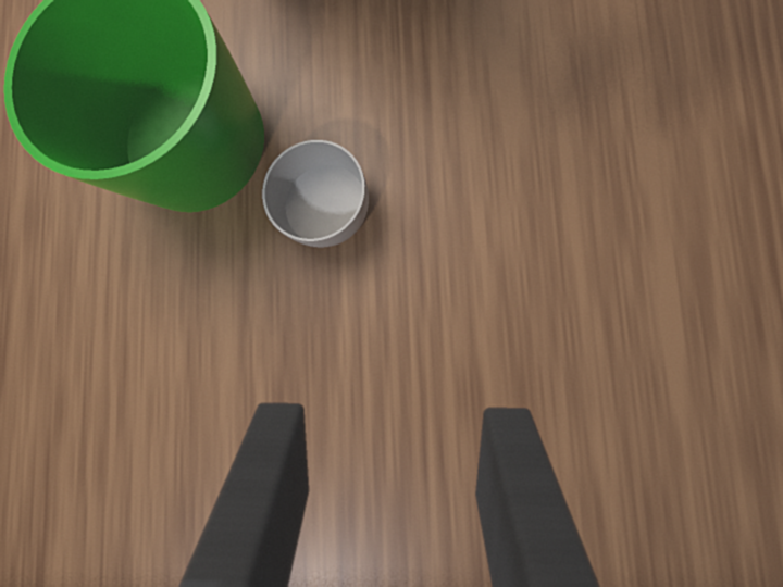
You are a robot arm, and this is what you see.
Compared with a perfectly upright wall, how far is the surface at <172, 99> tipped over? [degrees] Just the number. 90
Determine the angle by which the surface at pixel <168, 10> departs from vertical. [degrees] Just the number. 6
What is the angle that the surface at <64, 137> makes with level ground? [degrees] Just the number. 84
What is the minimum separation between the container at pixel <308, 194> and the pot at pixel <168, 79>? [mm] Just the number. 20
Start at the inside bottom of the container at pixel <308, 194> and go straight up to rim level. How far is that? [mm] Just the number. 27
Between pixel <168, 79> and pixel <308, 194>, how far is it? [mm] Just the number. 128
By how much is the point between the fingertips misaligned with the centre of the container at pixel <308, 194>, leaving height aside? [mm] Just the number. 137
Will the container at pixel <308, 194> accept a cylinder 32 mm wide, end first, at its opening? yes
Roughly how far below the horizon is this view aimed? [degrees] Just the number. 79
